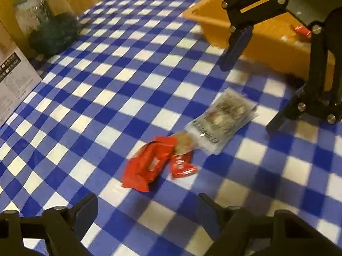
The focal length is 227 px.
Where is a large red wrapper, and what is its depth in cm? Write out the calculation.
Pixel: (149, 163)
Edge pixels: (129, 188), (166, 136)
Size in the image = √((166 − 129)² + (188 − 136)²) = 64 px
Real size ≈ 6.8 cm
Distance = focal length × real size / size in the image = 227 × 6.8 / 64 = 24.1 cm
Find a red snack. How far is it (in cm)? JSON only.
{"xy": [302, 30], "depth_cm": 27.6}
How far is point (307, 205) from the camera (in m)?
0.176
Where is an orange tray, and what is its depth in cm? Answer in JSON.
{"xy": [260, 35], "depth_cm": 24.2}
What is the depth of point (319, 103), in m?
0.140
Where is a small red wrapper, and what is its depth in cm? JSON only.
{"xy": [183, 164], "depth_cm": 22.3}
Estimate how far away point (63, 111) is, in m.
0.343
